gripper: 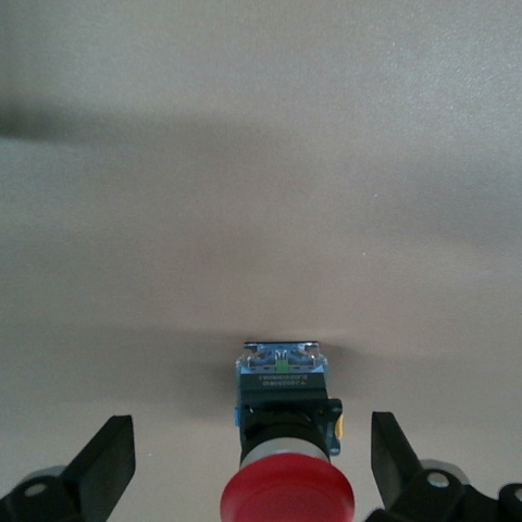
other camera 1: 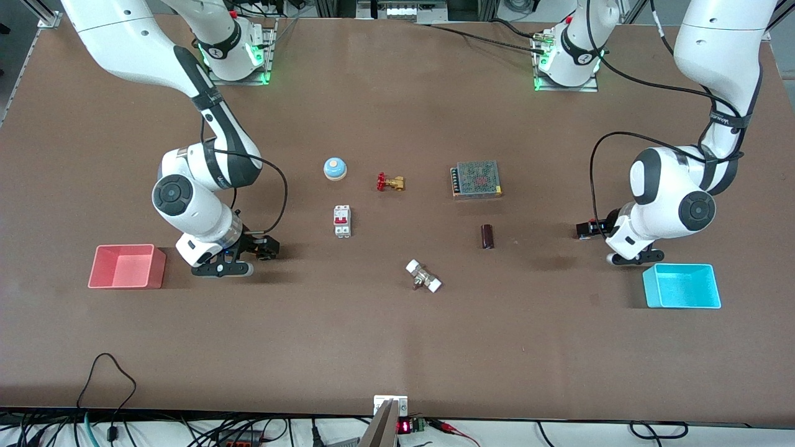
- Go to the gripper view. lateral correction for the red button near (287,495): right 12 mm
